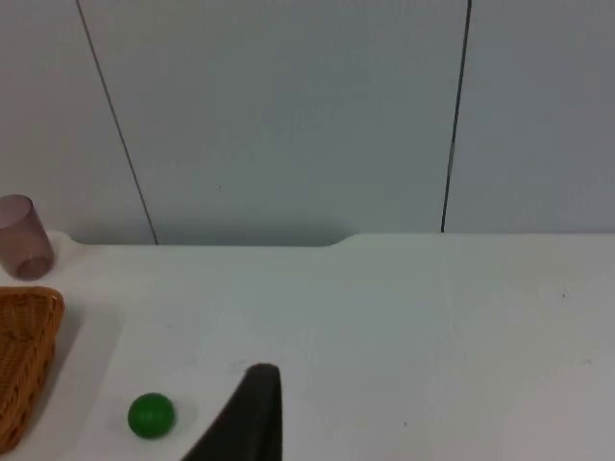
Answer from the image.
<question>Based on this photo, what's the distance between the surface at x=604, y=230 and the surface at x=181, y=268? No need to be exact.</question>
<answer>roughly 56 cm</answer>
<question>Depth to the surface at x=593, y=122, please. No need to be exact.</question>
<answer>roughly 66 cm</answer>
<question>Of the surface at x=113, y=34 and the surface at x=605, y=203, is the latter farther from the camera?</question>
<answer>yes</answer>
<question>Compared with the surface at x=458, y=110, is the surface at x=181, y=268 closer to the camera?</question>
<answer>no</answer>
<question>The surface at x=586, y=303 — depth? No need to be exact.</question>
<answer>roughly 69 cm</answer>
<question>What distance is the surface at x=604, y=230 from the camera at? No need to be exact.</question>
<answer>roughly 77 cm</answer>
